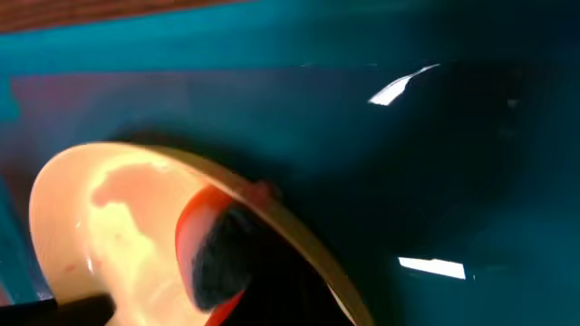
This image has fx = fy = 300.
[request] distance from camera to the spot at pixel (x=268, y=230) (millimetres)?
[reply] 95
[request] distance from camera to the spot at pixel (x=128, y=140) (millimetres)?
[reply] 126
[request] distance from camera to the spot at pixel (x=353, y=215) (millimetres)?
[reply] 92
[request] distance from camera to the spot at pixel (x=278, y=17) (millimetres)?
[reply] 82
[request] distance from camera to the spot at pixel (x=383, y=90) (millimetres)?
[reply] 76
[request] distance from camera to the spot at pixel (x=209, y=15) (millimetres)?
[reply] 91
